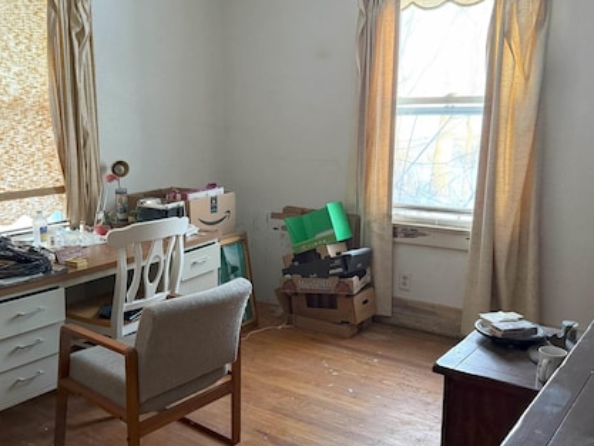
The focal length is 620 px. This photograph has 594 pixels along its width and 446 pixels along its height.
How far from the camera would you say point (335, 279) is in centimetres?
374

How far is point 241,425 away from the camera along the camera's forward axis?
2.71 meters

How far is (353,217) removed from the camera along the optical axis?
396 centimetres

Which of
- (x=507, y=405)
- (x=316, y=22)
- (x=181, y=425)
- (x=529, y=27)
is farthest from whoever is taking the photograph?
(x=316, y=22)

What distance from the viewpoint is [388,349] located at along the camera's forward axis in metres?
3.62

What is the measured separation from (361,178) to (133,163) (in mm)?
1417

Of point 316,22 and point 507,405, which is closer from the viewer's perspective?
point 507,405

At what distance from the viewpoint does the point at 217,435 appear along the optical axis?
2.60 metres

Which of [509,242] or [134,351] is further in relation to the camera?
[509,242]

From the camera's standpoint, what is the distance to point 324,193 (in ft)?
13.6

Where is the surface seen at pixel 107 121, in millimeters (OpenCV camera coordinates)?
(-1111, -594, 3562)

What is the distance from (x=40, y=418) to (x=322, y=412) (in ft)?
4.21

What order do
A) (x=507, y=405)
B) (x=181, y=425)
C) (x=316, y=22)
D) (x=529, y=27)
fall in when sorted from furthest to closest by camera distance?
(x=316, y=22)
(x=529, y=27)
(x=181, y=425)
(x=507, y=405)

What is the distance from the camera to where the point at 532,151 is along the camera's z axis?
337 centimetres

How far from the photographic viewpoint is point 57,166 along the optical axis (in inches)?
127

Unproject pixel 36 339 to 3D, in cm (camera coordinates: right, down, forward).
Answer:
(-105, 47, 242)

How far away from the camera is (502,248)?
11.3 ft

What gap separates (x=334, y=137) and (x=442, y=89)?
738mm

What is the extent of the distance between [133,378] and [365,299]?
202 centimetres

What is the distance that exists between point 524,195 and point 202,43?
230 cm

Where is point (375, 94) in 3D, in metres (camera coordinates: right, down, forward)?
(0.46, -0.76, 3.76)

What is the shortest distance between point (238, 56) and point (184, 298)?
2703 millimetres

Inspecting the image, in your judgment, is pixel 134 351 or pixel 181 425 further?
pixel 181 425
